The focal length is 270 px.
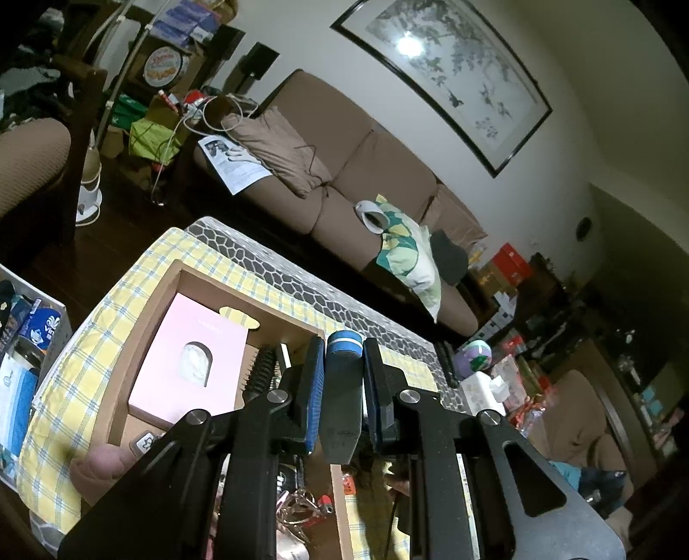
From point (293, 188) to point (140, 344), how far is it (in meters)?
0.92

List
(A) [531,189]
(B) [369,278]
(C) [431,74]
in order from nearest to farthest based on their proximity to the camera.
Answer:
(B) [369,278], (C) [431,74], (A) [531,189]

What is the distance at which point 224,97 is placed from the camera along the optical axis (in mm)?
821

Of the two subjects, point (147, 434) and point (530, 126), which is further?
point (530, 126)

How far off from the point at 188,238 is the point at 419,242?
1108 millimetres

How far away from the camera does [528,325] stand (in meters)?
2.30

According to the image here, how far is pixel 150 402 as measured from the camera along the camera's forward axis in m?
0.19

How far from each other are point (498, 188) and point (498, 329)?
1251 millimetres

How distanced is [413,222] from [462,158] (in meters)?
0.75

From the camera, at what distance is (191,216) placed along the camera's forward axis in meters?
1.07

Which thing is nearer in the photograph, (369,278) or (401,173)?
(369,278)

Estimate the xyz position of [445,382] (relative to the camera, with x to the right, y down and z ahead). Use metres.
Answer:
(0.320, 0.323, 0.733)

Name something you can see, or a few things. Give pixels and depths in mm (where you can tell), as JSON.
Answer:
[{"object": "black hairbrush", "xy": [263, 371], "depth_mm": 355}, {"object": "pink carton", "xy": [190, 358], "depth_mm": 268}, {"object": "lighter blue band", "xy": [345, 346]}, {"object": "sofa", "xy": [345, 172], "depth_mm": 1495}, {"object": "open cardboard box", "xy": [129, 358], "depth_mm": 169}]

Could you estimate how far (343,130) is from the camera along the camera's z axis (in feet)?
4.59

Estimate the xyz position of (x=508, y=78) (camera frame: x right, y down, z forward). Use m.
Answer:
(1.319, -1.577, 1.341)

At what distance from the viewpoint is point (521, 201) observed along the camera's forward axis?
6.440 ft

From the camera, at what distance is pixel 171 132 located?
2.758ft

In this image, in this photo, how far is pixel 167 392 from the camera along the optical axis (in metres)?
0.21
